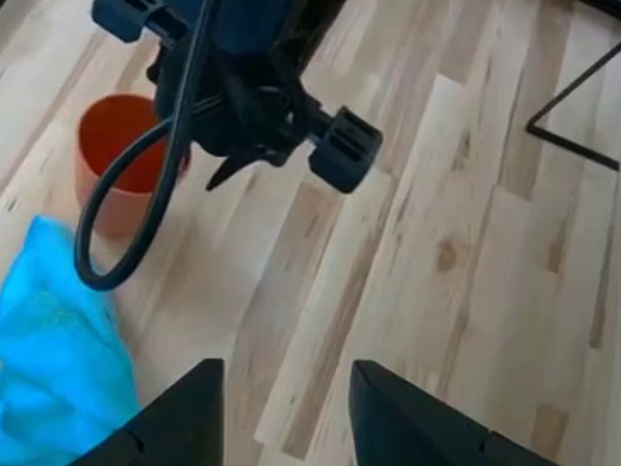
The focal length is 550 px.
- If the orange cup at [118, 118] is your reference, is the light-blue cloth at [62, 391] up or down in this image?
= down
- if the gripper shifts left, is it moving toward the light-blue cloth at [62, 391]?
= Yes.
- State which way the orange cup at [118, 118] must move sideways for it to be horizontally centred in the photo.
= right
